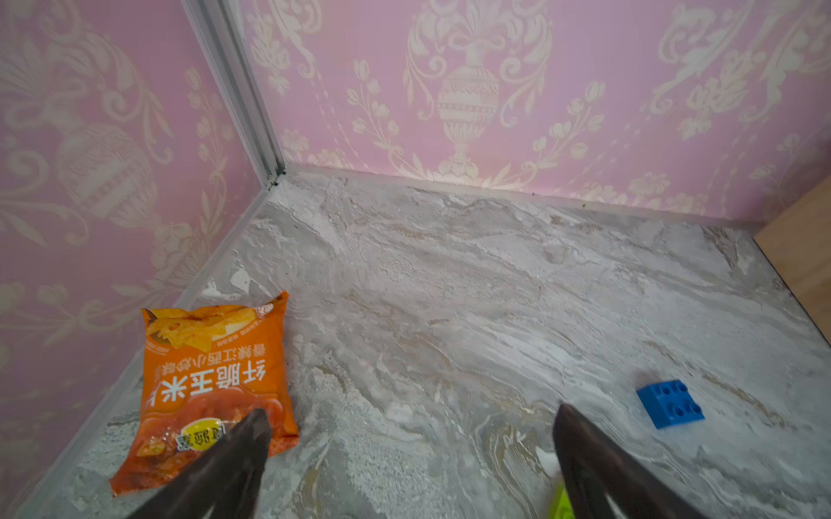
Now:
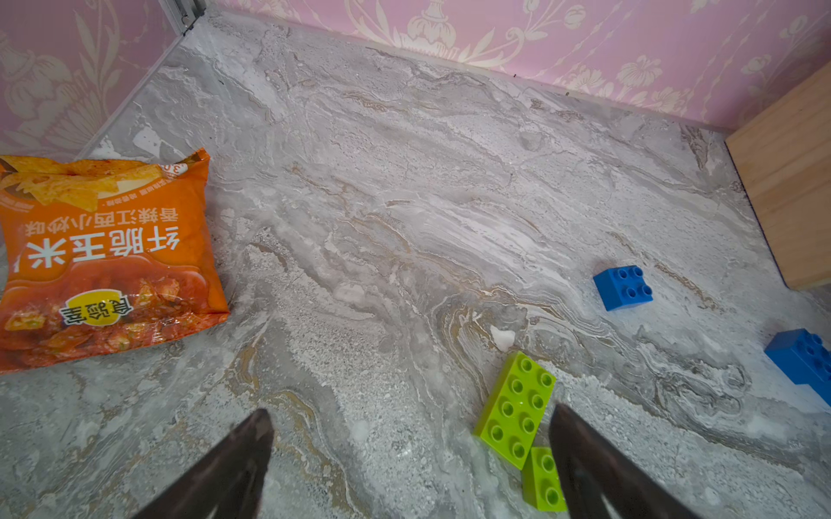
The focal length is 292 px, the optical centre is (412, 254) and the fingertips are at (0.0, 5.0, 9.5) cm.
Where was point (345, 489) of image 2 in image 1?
out of view
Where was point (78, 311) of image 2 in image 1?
[188, 438]
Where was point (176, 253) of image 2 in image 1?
[262, 383]
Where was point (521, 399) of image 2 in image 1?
out of view
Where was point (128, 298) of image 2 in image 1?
[224, 425]
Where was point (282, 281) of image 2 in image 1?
[341, 402]
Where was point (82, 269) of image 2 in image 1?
[195, 401]
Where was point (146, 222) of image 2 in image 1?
[243, 358]
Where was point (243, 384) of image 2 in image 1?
[307, 508]
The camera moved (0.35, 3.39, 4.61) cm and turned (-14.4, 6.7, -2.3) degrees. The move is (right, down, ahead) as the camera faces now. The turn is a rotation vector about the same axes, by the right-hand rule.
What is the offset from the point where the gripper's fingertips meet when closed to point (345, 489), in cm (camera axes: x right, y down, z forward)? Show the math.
In image 1: out of view, so can't triangulate
Depth by eye ≈ 18.5 cm
Right of the camera ≈ -4.3 cm
Down from the camera ≈ 14.0 cm
From the fingertips = (right, down, depth) - fingertips = (-4.3, 14.0, 18.5) - (0.0, 5.0, 9.5) = (-4.3, 9.0, 9.0) cm
Between the fingers? no
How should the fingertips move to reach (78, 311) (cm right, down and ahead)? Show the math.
In image 1: (188, 438)
Lens distortion: small
Without the rotation = (188, 438) rotated by (14.4, -6.7, 2.3) degrees = (154, 351)
Parallax in x = 154 - 78 = 76 px
Pixels from centre = 154 - 412 = -258 px
Depth = (focal length * move right - pixels from centre * move ahead) / parallax = (292 * 0.35 - (-258) * 4.61) / 76 = (102.2 - (-1189.38)) / 76 = 1291.58 / 76 = 17.0 cm
Right of the camera ≈ -19.5 cm
Down from the camera ≈ 3.1 cm
From the fingertips = (right, down, depth) - fingertips = (-19.5, 3.1, 17.0) - (0.0, 5.0, 9.5) = (-19.5, -1.9, 7.5) cm
Between the fingers? no
